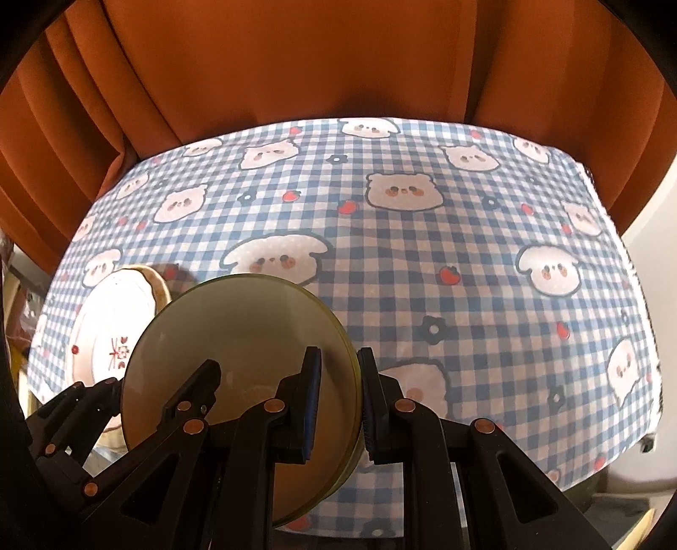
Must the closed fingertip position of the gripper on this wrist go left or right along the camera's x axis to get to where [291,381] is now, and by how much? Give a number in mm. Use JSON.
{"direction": "left", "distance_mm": 18}

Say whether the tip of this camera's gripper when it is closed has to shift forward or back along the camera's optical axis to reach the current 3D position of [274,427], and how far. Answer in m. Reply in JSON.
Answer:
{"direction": "back", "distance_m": 0.060}

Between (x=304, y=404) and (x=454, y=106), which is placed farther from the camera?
(x=454, y=106)

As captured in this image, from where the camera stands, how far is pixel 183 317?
126 mm

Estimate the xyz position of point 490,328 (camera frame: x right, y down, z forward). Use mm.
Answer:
(146, 36, 216)

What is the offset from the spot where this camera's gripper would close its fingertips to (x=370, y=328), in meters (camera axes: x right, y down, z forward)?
(0.029, -0.003, 0.097)

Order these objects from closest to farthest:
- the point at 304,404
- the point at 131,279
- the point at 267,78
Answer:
the point at 304,404 < the point at 131,279 < the point at 267,78

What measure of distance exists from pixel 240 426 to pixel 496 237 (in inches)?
12.36

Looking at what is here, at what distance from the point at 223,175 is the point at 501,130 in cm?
52.7

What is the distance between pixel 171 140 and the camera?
41.9 cm

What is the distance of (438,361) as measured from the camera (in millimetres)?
207

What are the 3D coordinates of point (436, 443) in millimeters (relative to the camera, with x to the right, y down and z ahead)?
(27, 42, 59)

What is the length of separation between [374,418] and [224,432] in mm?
47

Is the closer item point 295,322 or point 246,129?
point 295,322

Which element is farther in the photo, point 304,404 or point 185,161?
point 185,161

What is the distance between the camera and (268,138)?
1.322 feet

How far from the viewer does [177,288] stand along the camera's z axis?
0.26 meters

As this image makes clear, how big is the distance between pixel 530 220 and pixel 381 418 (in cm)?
35.2

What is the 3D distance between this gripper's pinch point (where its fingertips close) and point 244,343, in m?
0.05

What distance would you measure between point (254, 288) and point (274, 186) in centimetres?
24.9

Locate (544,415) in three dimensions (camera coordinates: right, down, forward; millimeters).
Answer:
(199, 119, 169)

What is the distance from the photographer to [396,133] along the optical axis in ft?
1.25

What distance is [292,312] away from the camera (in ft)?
0.41

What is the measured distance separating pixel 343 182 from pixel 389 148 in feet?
0.38

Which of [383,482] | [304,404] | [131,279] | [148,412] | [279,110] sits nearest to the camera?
[304,404]

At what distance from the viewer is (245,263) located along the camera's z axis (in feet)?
0.88

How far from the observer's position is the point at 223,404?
13.7 cm
